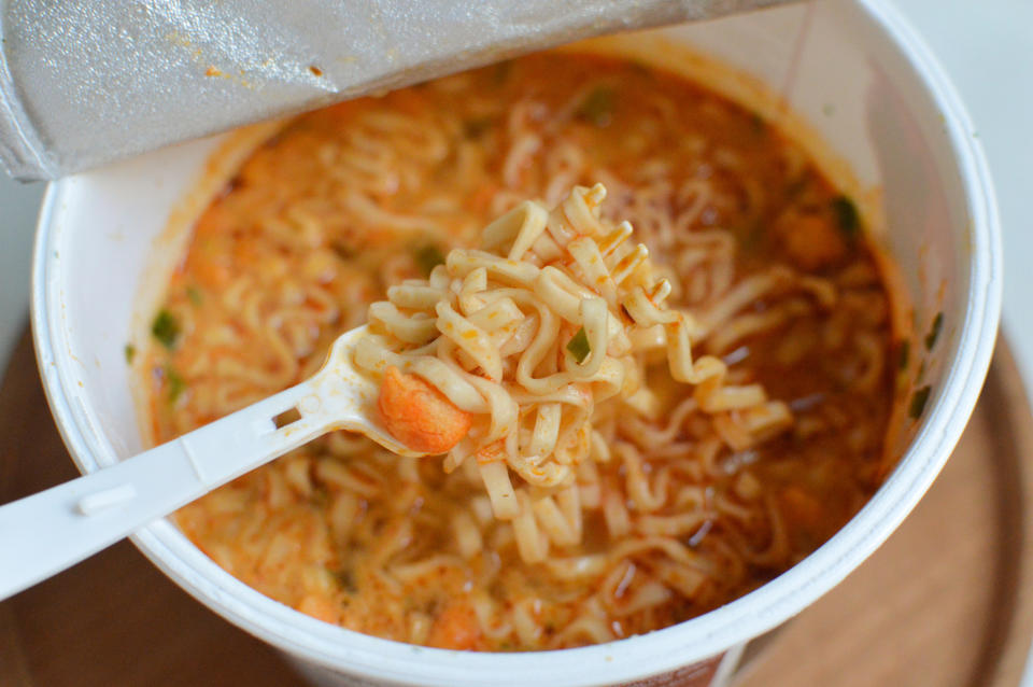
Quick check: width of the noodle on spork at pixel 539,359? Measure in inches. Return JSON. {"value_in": 1.6}
